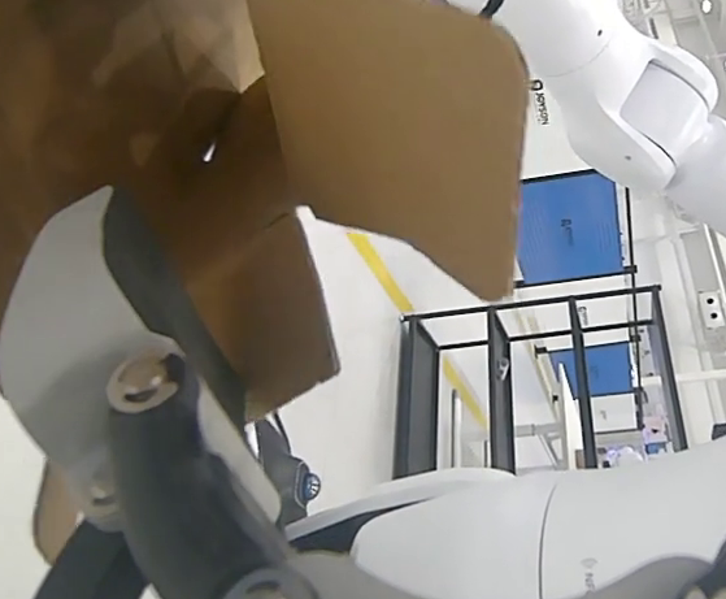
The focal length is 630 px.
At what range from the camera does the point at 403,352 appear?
2.727 meters

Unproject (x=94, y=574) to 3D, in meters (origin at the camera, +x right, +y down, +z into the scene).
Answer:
(-0.030, 0.031, 0.083)

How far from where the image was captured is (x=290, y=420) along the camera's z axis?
1849 mm

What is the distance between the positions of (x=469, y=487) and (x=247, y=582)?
57.1 cm

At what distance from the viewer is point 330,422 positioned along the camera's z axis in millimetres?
2068

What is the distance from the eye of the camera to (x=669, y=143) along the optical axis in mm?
447

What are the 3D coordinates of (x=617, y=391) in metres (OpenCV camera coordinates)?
(1.490, 0.568, 3.584)

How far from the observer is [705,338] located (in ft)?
16.080

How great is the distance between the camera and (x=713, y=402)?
464.0 cm

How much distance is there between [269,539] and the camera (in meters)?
0.073

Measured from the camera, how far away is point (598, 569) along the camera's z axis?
0.477m

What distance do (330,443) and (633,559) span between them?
1.635 metres

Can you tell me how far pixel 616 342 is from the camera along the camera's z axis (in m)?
3.503

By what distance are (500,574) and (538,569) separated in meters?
0.032

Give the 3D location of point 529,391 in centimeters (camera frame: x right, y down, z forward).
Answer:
(98.6, 56.2, 374.0)
